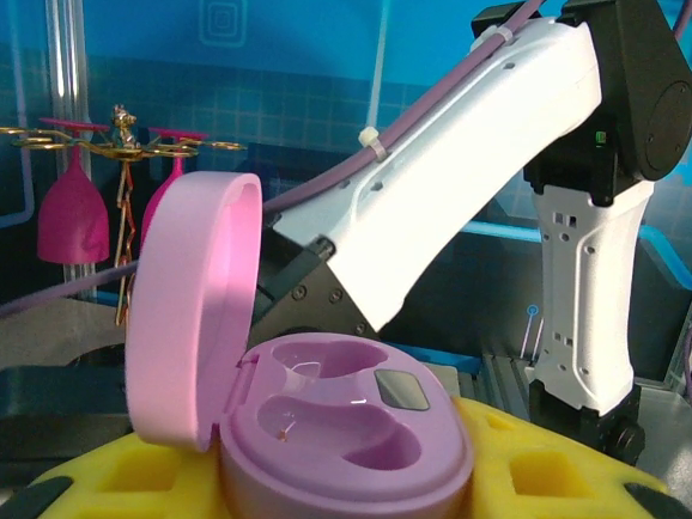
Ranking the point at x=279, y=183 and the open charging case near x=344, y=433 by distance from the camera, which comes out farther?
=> the point at x=279, y=183
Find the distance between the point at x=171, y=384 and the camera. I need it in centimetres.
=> around 5.6 centimetres
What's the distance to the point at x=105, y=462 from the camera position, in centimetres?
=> around 6.5 centimetres
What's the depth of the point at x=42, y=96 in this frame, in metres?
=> around 0.728 metres
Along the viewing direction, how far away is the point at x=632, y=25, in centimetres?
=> around 22.7 centimetres
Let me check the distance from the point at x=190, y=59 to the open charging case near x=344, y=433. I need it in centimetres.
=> around 77.7 centimetres
